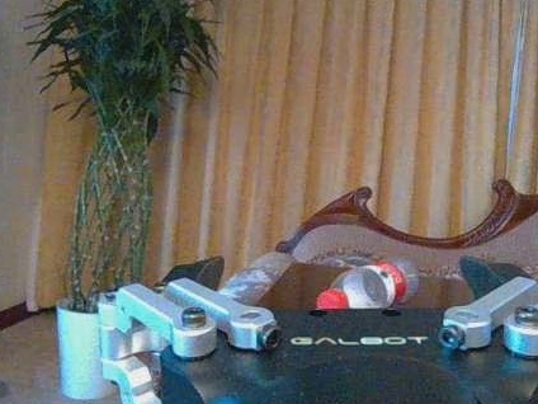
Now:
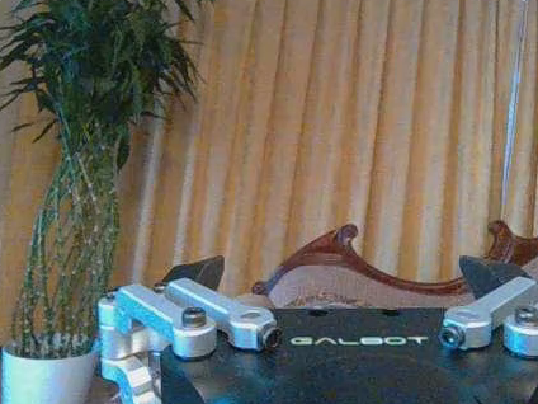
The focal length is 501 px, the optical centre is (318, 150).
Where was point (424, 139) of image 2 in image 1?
[432, 105]
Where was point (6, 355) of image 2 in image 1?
[60, 310]
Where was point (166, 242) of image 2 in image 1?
[194, 208]
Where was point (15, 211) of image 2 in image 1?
[52, 185]
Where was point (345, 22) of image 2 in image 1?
out of view
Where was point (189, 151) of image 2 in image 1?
[211, 124]
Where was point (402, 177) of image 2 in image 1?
[412, 142]
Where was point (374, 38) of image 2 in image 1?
[383, 10]
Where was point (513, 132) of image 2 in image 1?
[516, 97]
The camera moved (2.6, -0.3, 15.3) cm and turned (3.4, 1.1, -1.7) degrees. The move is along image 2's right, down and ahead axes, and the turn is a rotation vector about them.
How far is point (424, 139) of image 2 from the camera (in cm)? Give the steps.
Same point in image 1: (432, 105)
Lens distortion: small
Without the rotation = (432, 105) rotated by (-3.4, -1.1, 1.7) degrees = (422, 138)
Parallax in x = 422 - 424 = -2 px, too small to triangulate
Depth by eye ~ 242.2 cm
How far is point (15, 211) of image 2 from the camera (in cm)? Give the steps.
Same point in image 1: (52, 185)
Lens distortion: small
Without the rotation = (52, 185) rotated by (-3.4, -1.1, 1.7) degrees = (37, 207)
Parallax in x = 37 - 15 = 22 px
Pixels from centre = 37 - 318 = -281 px
Depth = (focal length * move right - pixels from centre * move ahead) / parallax = (501 * 2.6 - (-281) * 15.3) / 22 = (1302.6 - (-4299.3)) / 22 = 5601.9 / 22 = 254.6 cm
